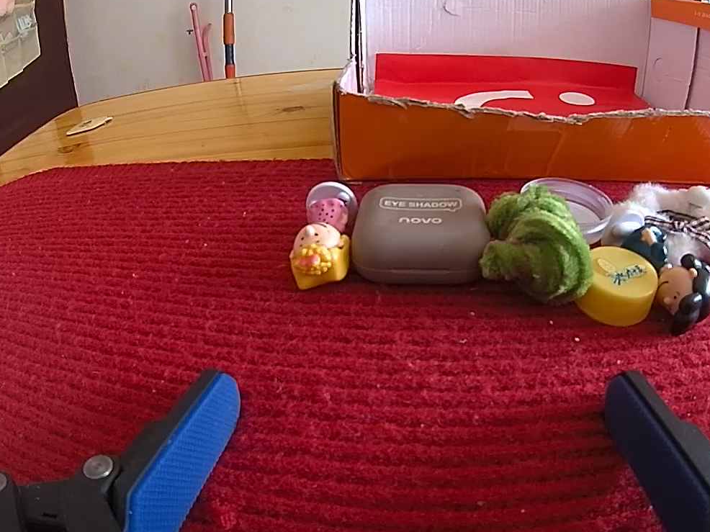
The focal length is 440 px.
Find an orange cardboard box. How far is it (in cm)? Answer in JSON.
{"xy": [702, 133], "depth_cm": 19.5}
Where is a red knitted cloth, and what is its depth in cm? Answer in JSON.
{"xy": [418, 504], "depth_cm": 8.9}
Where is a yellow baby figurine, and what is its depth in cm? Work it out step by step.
Pixel: (318, 260)
Edges: (319, 222), (319, 284)
Size in the image = 284 − 222 = 62 px
Real size ≈ 2.2 cm
Distance from the camera = focal length × real size ÷ size in the image = 440 × 2.2 ÷ 62 = 15.6 cm
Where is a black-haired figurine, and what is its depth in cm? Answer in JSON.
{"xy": [686, 293], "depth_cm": 13.5}
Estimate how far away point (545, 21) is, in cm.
36.1
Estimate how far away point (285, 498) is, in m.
0.088
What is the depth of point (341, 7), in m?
1.171
